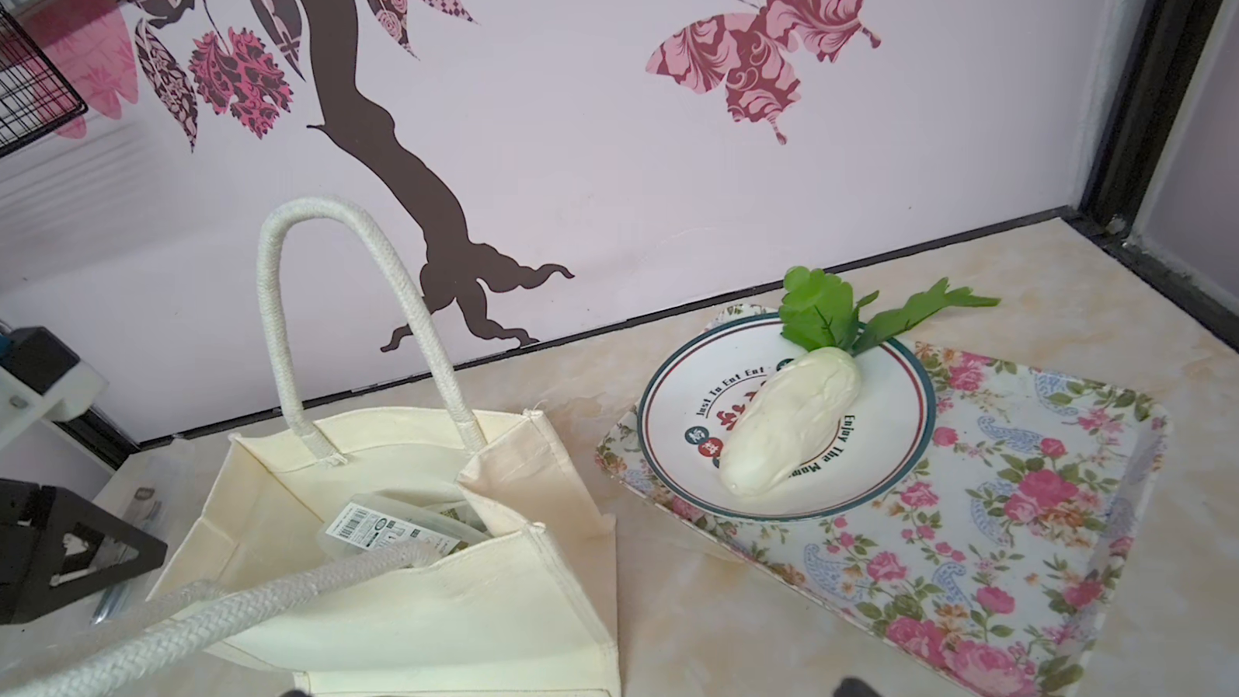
### In a horizontally flipped, selfie-style version of this photo, is the floral tray at (978,562) on the right or left?
left

### Would lifting the floral tray at (978,562) straight up in the picture leave it on the right side of the image?
yes

